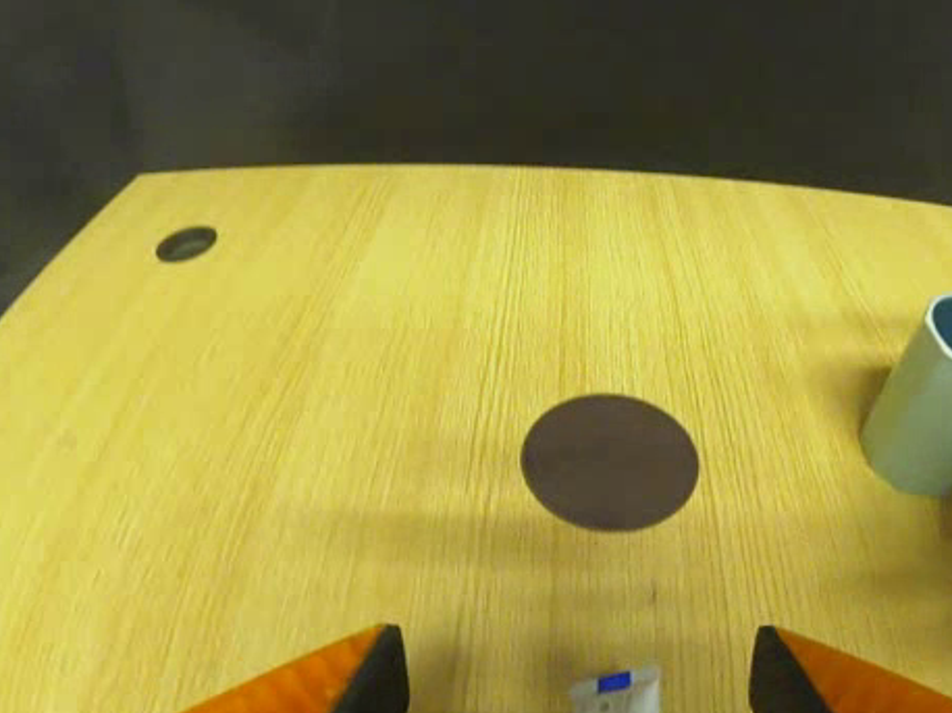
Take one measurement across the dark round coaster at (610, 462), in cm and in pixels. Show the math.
Actual span ≈ 8.3 cm
Opposite edges: (520, 462), (699, 462)
Apparent span = 699 - 520 = 179 px
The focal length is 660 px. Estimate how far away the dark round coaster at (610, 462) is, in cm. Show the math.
Depth = focal length · actual span / apparent span = 660 · 8.3 / 179 = 30.6 cm
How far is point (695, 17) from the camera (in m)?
0.41
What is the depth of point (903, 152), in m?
0.49
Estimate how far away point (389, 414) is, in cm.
31.8
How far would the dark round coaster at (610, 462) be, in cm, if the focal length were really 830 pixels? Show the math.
Depth = focal length · actual span / apparent span = 830 · 8.3 / 179 = 38.5 cm
